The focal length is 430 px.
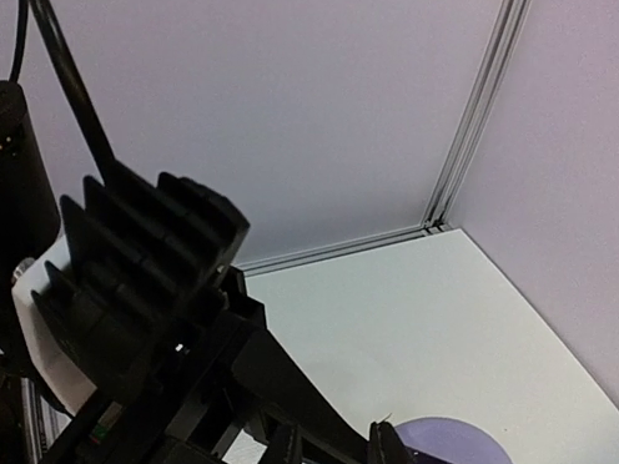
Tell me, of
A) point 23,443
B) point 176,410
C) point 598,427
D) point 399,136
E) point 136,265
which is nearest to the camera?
point 136,265

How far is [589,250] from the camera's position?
20.96 inches

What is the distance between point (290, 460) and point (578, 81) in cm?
62.6

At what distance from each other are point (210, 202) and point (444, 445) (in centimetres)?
9.1

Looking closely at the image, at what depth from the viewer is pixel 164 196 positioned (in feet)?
0.205

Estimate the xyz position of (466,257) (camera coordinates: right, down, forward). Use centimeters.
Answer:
(27.6, 4.6, 71.6)

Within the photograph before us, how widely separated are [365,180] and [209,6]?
38.0cm

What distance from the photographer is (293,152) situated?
59.1 cm

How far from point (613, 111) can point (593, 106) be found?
33mm

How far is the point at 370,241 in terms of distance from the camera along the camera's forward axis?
773 millimetres

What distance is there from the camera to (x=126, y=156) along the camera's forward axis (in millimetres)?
481

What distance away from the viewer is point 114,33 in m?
0.378

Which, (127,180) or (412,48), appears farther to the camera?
(412,48)

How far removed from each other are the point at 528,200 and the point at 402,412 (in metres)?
0.393

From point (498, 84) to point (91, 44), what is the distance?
60.1 cm

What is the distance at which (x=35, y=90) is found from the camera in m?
0.374

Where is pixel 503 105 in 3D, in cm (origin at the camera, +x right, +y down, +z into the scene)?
(32.1, -21.0, 63.4)

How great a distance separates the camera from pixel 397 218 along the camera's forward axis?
2.625 feet

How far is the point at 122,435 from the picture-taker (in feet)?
0.335

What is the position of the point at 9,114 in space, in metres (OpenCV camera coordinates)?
(-0.103, -0.039, 0.117)

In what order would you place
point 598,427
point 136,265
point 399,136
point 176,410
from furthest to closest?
1. point 399,136
2. point 598,427
3. point 176,410
4. point 136,265

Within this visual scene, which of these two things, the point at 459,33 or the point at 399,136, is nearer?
the point at 459,33

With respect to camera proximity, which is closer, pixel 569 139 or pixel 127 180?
pixel 127 180
